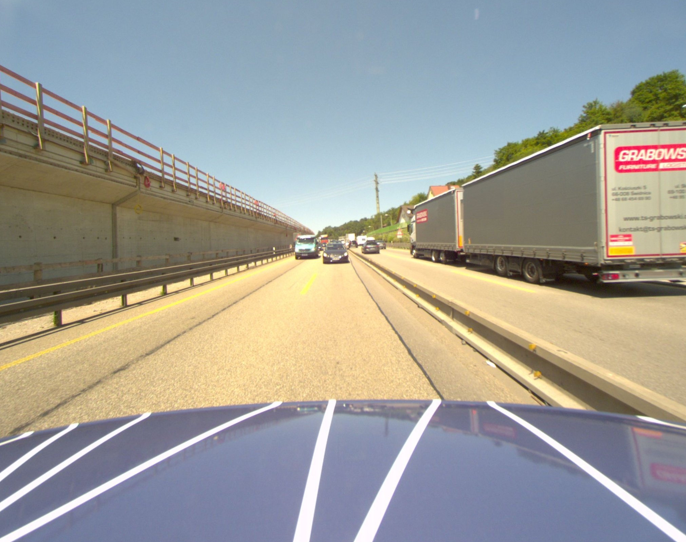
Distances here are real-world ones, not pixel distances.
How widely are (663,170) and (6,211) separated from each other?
52.1ft

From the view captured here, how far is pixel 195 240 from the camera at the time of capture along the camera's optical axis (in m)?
20.1

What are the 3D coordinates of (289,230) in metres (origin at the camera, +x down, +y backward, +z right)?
(-7.42, -54.61, -9.82)

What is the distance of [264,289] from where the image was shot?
37.4 ft

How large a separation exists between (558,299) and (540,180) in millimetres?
3438

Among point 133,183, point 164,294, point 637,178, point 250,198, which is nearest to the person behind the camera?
point 637,178

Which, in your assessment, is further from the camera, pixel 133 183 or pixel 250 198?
pixel 250 198

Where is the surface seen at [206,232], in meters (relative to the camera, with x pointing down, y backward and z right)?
(-2.87, -22.03, -9.99)

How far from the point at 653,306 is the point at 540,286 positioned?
3.06 metres

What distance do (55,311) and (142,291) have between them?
105 inches

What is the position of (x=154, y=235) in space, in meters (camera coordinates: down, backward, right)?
(-1.84, -15.64, -9.84)

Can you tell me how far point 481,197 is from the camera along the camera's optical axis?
12.8 m

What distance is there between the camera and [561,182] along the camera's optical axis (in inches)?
328

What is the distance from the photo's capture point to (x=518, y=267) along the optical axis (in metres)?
10.8

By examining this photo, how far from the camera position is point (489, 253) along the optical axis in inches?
492

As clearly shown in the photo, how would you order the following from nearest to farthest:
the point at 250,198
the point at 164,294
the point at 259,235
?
the point at 164,294 < the point at 250,198 < the point at 259,235

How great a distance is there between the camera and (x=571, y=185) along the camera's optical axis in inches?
314

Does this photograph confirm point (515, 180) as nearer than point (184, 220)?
Yes

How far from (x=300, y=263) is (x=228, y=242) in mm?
6990

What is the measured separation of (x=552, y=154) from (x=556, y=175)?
64 centimetres

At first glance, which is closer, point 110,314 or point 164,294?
point 110,314

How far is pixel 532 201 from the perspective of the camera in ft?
31.2

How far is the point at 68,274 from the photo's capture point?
35.1 feet
